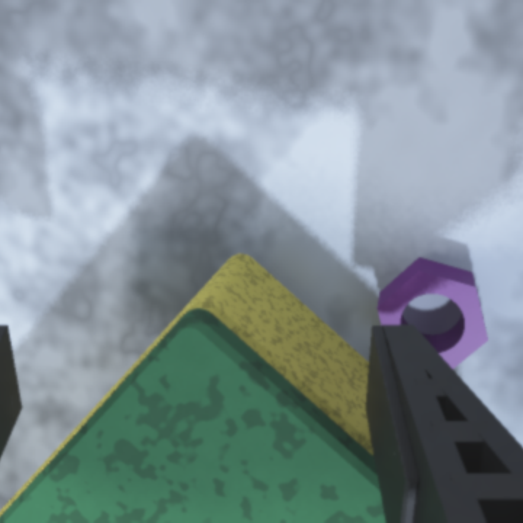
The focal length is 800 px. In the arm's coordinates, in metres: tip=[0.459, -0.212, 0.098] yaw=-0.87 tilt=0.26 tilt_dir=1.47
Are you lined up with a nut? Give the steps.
Nut: pixel (445, 284)
Going straight down, the gripper lands at: (197, 360)
Offset right in the image: about 0.035 m
Offset up in the image: about 0.007 m
Image right, in the arm's axes = (cos(yaw), sin(yaw)) = (cos(-0.87), sin(-0.87)) = (0.645, -0.764)
Image up, in the arm's axes = (-sin(yaw), cos(yaw)) = (0.764, 0.645)
Move = offset right * image right + offset up * image up = 0.035 * (0.645, -0.764) + 0.007 * (0.764, 0.645) = (0.028, -0.022) m
New position = tip + move = (0.459, -0.212) + (0.028, -0.022) = (0.487, -0.234) m
Length of the move = sqrt(0.028^2 + (-0.022)^2) = 0.036 m
Lined up (within 0.02 m)? 0.036 >= 0.02, so no
